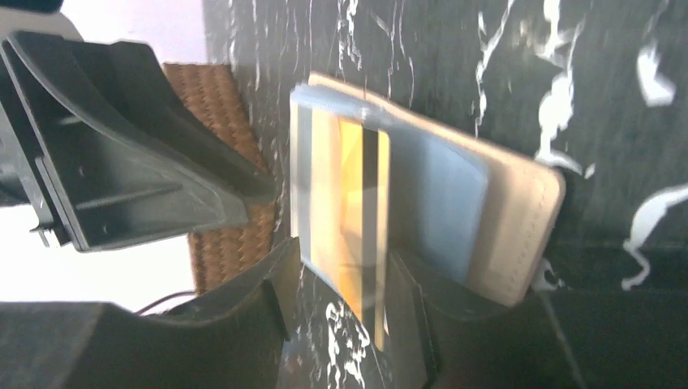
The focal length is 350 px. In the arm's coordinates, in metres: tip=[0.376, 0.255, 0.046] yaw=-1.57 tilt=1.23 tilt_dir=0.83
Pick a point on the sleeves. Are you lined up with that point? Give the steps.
Sleeves: pixel (352, 203)
Where the gripper would land if lowered vertically: (343, 237)
Gap right in the picture ≈ 0.009 m
Gap up in the picture ≈ 0.016 m
Picture right, in the arm's axes = (cos(yaw), sin(yaw)) = (cos(-1.57), sin(-1.57)) = (0.001, -1.000)
Picture up, in the arm's axes = (-sin(yaw), cos(yaw)) = (1.000, 0.001)
Move = gap right * picture right + gap up * picture up = 0.009 * (0.001, -1.000) + 0.016 * (1.000, 0.001) = (0.016, -0.009) m
Target = tip + move = (0.376, 0.255) + (0.016, -0.009) = (0.392, 0.246) m
Distance to move = sqrt(0.016^2 + (-0.009)^2) = 0.018 m
Lined up (within 0.02 m)? 0.018 < 0.02, so yes
